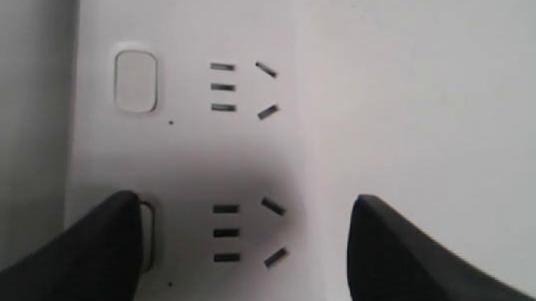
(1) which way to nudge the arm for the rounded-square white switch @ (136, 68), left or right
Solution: left
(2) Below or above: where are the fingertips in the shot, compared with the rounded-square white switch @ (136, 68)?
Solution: below
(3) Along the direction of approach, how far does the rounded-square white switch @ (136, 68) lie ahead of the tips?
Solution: about 2.3 centimetres
